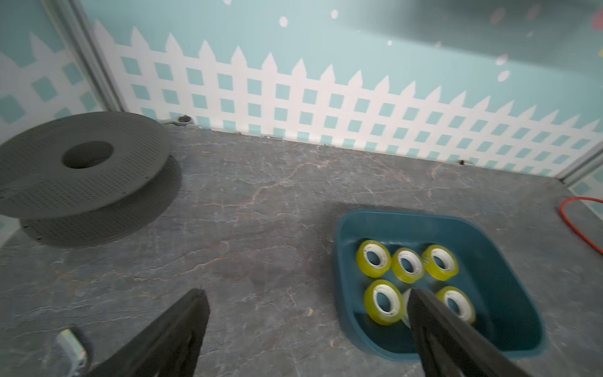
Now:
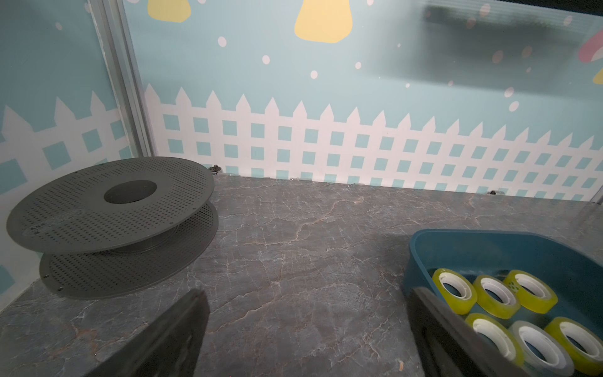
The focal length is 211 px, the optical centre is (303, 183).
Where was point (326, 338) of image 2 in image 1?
[257, 289]
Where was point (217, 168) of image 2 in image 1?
[187, 118]
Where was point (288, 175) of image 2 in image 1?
[261, 130]
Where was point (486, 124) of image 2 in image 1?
[469, 93]
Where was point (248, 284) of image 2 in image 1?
[201, 242]
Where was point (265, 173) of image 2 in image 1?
[237, 127]
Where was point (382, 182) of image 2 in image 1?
[355, 143]
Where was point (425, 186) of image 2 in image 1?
[397, 150]
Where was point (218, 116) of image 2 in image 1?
[181, 63]
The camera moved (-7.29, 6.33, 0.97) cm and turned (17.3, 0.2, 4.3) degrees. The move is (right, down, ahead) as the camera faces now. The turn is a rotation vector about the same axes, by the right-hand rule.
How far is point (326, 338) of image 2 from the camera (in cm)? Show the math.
In image 1: (257, 289)
Lens distortion: small, but non-square pixels can throw off triangulation
Estimated depth ≈ 21.8 cm
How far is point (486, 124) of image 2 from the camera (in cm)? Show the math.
In image 1: (469, 93)
Lens distortion: small, but non-square pixels can throw off triangulation
Estimated depth ≈ 49.2 cm
